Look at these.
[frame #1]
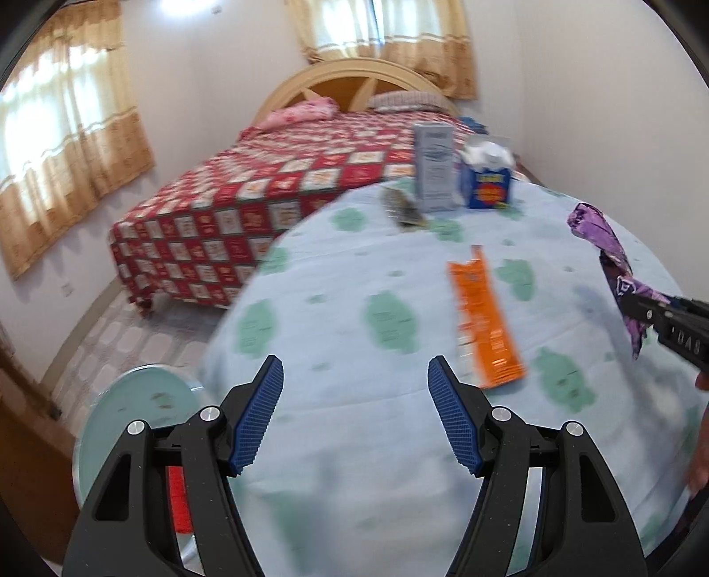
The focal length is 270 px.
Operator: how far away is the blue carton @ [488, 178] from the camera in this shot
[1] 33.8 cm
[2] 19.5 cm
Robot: 1
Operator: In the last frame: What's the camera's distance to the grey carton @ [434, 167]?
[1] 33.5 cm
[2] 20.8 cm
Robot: 1
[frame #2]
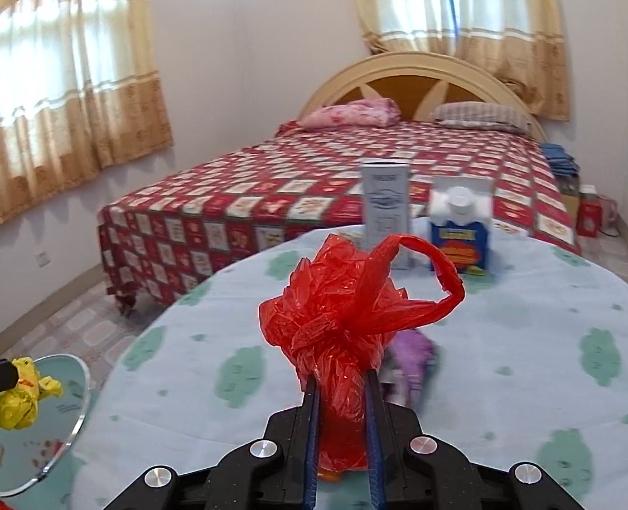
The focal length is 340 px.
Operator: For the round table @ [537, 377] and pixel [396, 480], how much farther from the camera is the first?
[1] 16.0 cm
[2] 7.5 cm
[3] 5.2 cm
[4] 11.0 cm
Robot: 1
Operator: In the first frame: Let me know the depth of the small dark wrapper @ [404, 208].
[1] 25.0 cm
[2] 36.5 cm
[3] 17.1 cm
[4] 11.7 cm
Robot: 2
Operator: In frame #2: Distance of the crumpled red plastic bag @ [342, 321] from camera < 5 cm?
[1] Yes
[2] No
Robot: 2
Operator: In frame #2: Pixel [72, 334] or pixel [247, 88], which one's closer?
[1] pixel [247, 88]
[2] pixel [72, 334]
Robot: 2
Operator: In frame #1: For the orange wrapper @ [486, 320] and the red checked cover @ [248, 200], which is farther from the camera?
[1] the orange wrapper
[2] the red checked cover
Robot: 2
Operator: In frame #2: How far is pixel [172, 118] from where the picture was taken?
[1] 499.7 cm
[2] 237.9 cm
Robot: 2
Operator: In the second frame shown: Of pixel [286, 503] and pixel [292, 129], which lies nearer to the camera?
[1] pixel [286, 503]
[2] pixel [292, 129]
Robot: 1
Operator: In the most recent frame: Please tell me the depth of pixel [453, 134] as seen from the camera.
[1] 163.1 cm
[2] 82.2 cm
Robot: 1
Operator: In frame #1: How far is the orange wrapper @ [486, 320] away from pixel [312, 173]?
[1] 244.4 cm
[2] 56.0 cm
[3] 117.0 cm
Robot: 2
